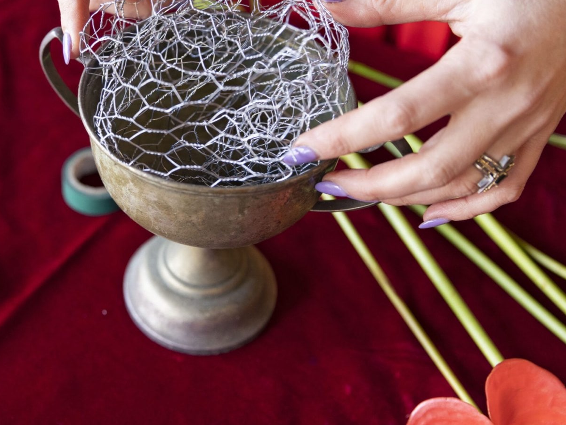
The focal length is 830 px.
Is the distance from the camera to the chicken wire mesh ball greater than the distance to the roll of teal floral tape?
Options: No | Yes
No
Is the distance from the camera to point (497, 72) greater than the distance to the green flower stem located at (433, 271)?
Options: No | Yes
No
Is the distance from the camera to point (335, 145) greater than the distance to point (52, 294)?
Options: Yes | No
No
